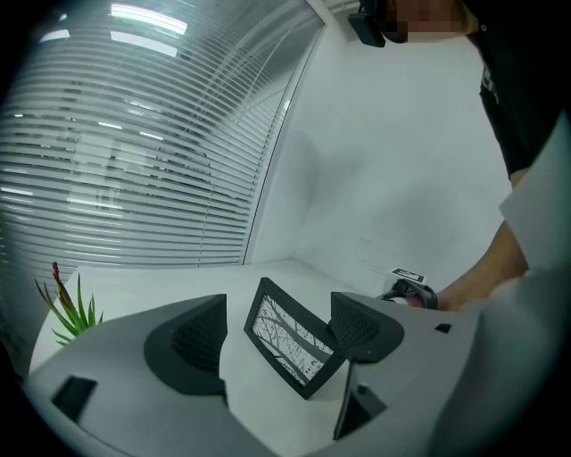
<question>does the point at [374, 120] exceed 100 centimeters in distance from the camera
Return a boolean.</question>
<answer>false</answer>
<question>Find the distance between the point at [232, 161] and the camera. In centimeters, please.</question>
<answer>37.3 centimeters</answer>
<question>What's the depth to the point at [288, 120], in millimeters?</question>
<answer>438 millimeters</answer>
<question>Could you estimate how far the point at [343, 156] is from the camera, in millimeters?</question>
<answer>546 millimeters</answer>
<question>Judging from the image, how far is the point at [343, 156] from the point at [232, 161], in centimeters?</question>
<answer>48.1 centimeters</answer>
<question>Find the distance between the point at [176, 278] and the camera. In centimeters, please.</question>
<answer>26.7 centimeters</answer>
